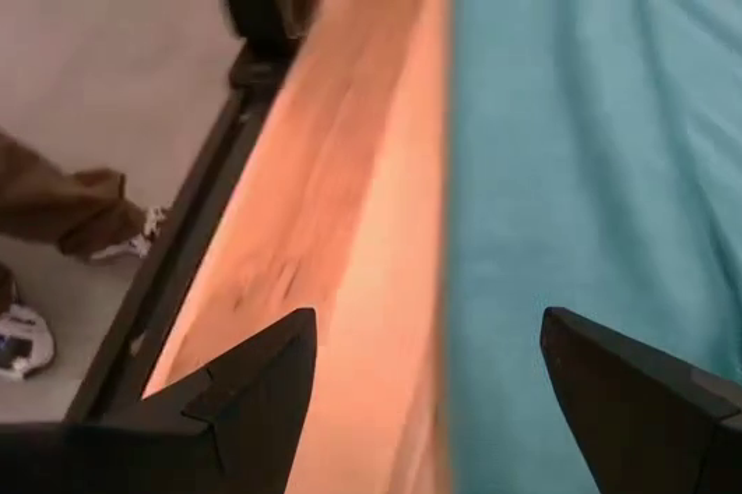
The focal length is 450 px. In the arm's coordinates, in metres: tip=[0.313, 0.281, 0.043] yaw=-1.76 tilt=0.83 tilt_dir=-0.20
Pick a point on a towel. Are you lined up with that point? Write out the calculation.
Towel: pixel (621, 183)
Going straight down, the gripper lands at: (421, 374)
Gap right in the picture ≈ 0.086 m
Gap up in the picture ≈ 0.080 m
Picture right, in the arm's axes = (cos(yaw), sin(yaw)) = (cos(-1.76), sin(-1.76)) = (-0.188, -0.982)
Picture up, in the arm's axes = (-sin(yaw), cos(yaw)) = (0.982, -0.188)
Move = gap right × picture right + gap up × picture up = 0.086 × (-0.188, -0.982) + 0.080 × (0.982, -0.188) = (0.062, -0.099) m
Target = tip + move = (0.313, 0.281) + (0.062, -0.099) = (0.375, 0.182) m
Distance to move = √(0.062² + (-0.099)²) = 0.117 m
Lined up (within 0.02 m)? 0.117 ≥ 0.02, so no
